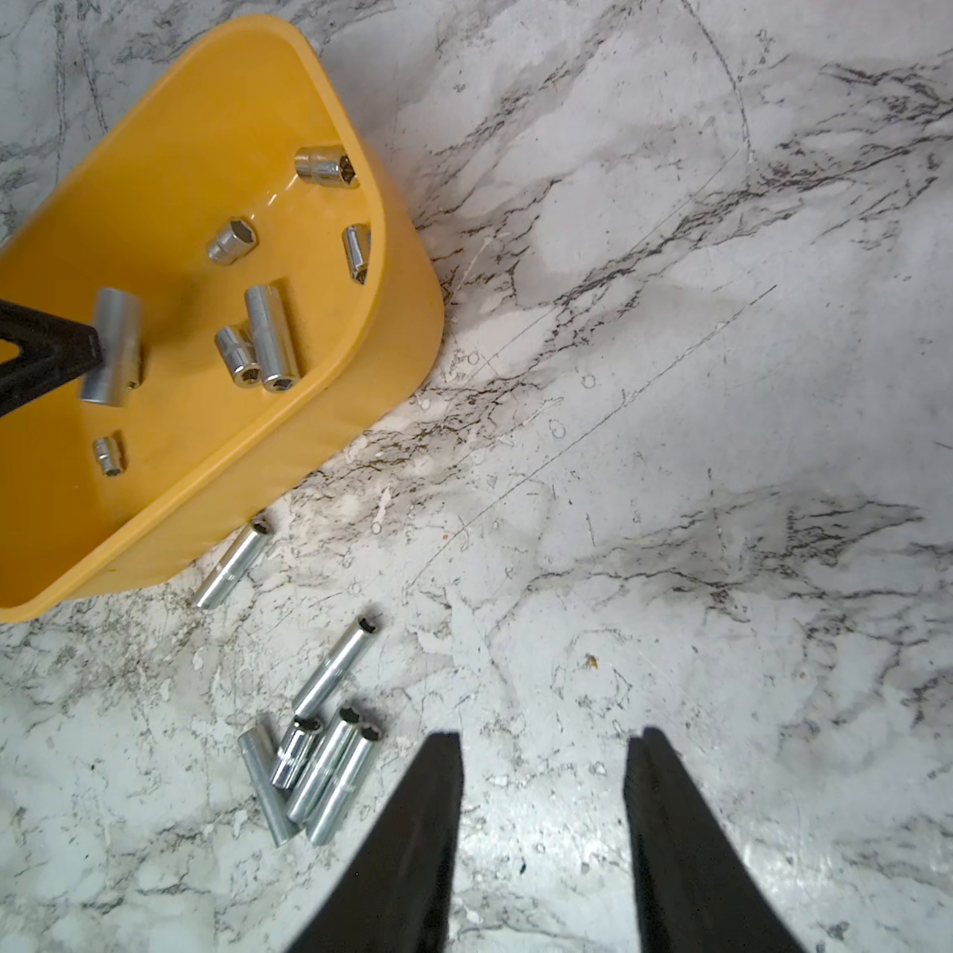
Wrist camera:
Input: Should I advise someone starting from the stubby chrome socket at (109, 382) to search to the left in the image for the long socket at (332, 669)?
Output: no
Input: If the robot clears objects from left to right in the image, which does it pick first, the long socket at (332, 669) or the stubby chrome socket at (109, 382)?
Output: the stubby chrome socket
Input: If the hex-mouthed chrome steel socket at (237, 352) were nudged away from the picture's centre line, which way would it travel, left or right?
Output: left
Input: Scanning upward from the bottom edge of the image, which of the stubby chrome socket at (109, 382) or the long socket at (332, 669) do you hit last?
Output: the stubby chrome socket
